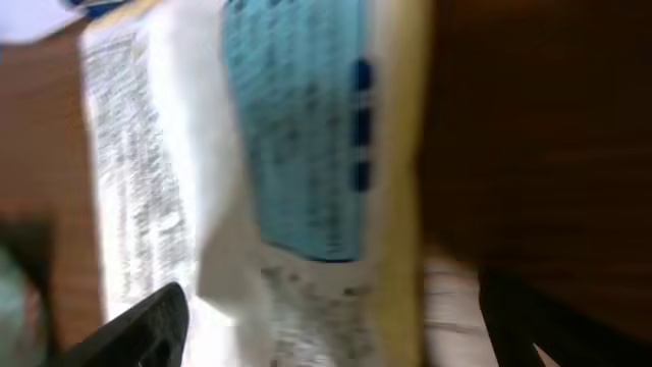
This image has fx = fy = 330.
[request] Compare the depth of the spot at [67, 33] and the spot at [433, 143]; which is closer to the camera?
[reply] the spot at [433, 143]
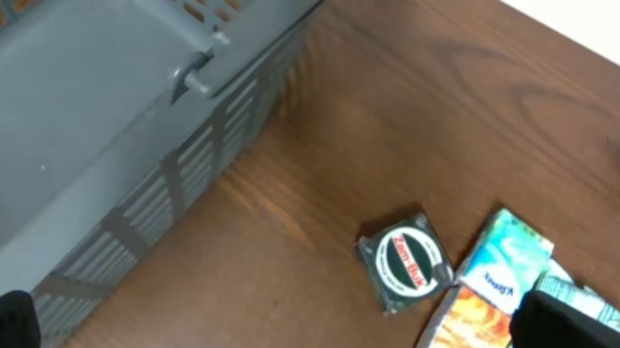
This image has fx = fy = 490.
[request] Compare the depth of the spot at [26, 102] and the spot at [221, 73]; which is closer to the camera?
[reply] the spot at [221, 73]
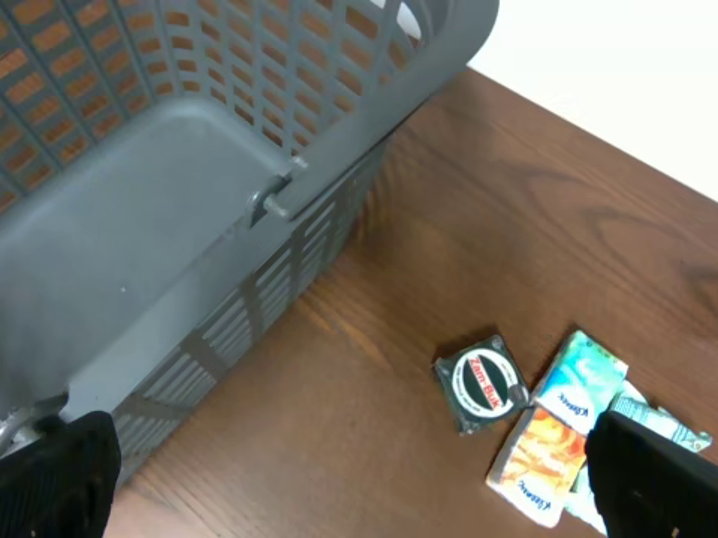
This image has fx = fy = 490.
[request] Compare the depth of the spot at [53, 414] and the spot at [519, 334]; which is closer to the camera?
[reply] the spot at [53, 414]
